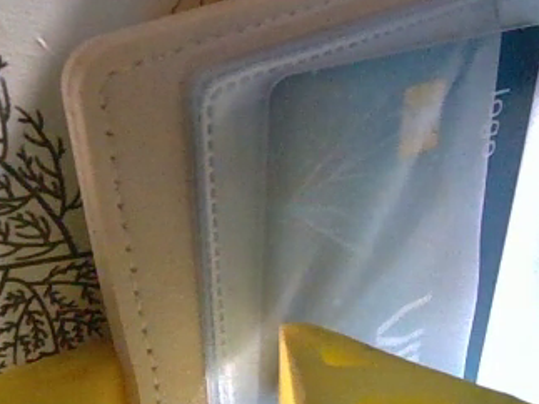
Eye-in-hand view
the open card holder seen at 136,222 sideways correction:
left 0.008 m
up/down move to align with the open card holder seen at 136,222 (tool frame):
up 0.027 m
sensor-to-open card holder seen at 136,222 distance:
0.078 m
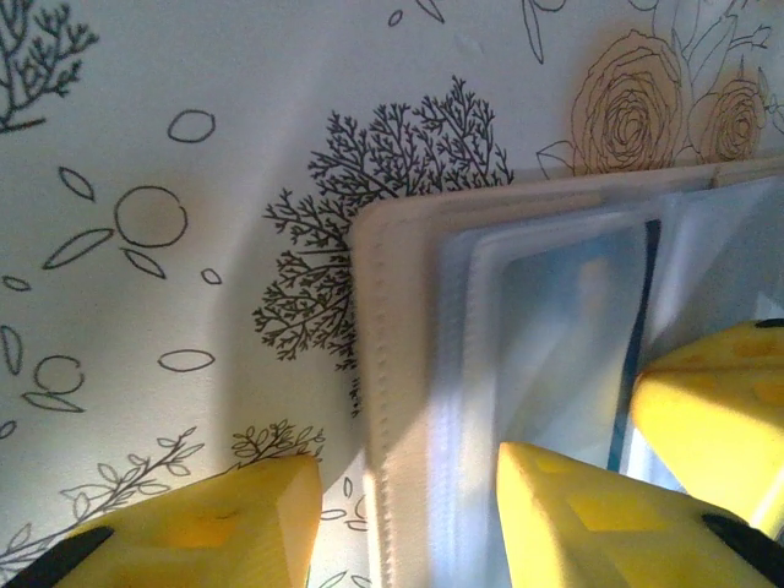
up/down move to align with the card holder seen at 404,282 (tool frame):
up 0.036 m
sensor-to-card holder seen at 404,282 distance:
0.085 m
